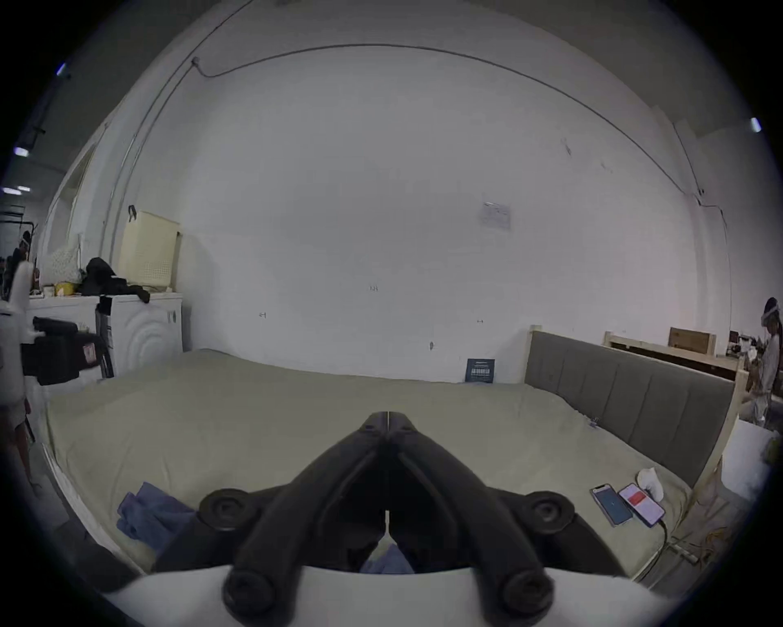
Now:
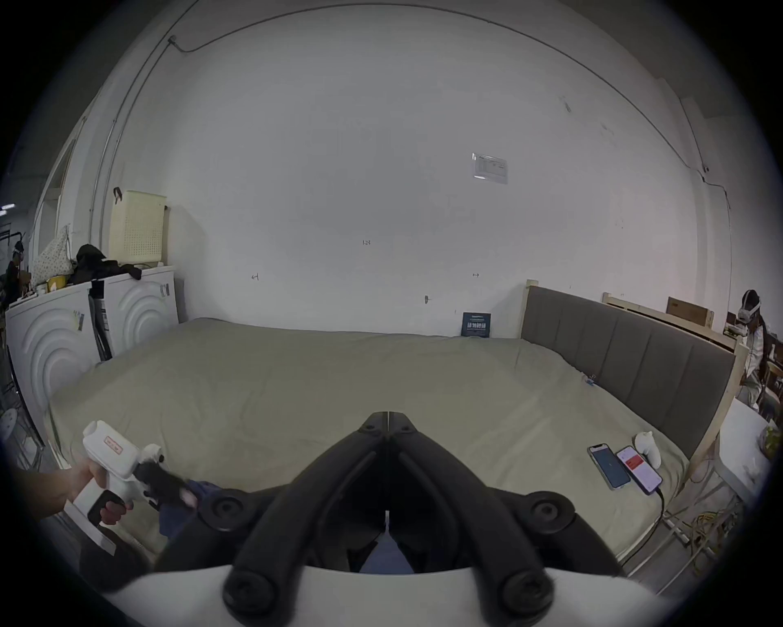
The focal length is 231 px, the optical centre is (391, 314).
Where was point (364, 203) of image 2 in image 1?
[373, 249]
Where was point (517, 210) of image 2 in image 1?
[521, 255]
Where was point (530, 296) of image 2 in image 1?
[533, 341]
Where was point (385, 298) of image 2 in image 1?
[391, 343]
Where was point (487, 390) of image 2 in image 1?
[492, 437]
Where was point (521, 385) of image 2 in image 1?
[525, 431]
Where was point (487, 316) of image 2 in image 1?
[491, 362]
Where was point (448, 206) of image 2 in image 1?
[454, 253]
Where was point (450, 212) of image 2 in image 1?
[456, 260]
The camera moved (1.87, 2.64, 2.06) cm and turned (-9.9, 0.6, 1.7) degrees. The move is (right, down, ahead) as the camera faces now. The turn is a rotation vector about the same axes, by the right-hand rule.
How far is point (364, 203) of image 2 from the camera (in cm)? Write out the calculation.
Same point in image 1: (373, 249)
Lens distortion: too large to triangulate
Depth by eye ≈ 110.8 cm
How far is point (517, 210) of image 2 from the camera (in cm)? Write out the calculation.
Same point in image 1: (521, 255)
Lens distortion: too large to triangulate
Depth by eye ≈ 113.2 cm
